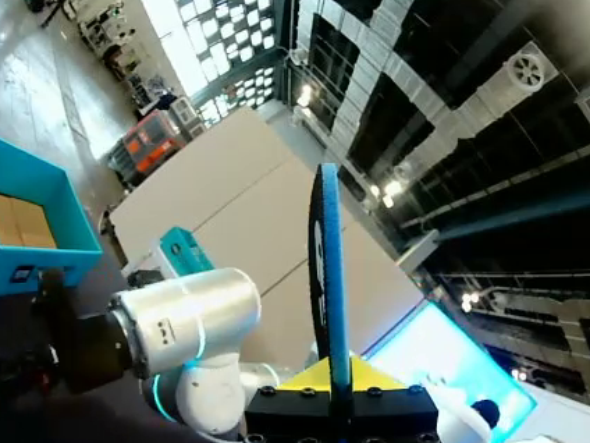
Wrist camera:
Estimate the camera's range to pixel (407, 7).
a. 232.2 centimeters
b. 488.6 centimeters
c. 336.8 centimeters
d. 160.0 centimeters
c
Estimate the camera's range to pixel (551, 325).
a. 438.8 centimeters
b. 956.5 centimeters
a
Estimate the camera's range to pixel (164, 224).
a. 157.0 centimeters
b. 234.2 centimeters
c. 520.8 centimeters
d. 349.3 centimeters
b
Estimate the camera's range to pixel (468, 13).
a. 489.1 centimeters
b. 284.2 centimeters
b
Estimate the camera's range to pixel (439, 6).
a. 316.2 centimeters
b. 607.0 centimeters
a
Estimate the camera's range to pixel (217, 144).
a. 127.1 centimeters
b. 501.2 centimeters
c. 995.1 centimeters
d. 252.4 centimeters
d
